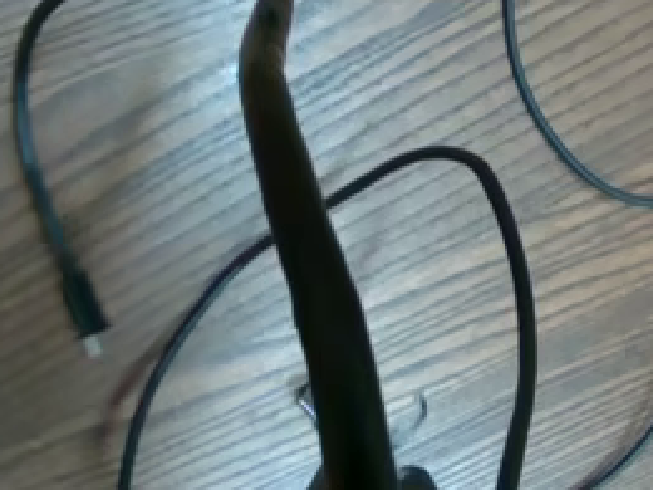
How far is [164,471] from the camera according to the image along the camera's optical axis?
34.1 cm

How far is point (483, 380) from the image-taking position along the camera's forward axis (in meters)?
0.362

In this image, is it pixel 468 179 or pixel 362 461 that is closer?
pixel 362 461

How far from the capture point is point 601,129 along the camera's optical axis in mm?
357

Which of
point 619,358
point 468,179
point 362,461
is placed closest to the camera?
point 362,461

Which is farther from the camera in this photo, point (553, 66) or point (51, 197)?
point (553, 66)

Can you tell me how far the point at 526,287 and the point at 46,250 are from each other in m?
0.201

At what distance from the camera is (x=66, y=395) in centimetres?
33.0

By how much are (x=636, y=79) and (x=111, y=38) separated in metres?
0.226

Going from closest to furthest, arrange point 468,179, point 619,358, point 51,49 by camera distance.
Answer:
point 51,49
point 468,179
point 619,358

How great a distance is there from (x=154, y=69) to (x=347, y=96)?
0.077 m

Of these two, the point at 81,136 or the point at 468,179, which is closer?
the point at 81,136

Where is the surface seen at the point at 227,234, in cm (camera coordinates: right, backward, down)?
(-3.9, -33.3, -0.4)

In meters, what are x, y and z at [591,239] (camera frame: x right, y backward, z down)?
(0.120, -0.363, -0.002)

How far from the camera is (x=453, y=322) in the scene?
0.356 m

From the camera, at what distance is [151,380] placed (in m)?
0.333

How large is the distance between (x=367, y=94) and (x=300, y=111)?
0.029 meters

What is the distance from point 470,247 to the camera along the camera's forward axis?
1.158ft

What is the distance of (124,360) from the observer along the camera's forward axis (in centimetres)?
33.2

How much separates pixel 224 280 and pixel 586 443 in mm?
184

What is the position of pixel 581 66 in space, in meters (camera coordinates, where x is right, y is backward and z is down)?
(0.113, -0.351, -0.079)

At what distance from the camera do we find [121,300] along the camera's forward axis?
12.96 inches

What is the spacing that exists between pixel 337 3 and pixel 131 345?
160 mm
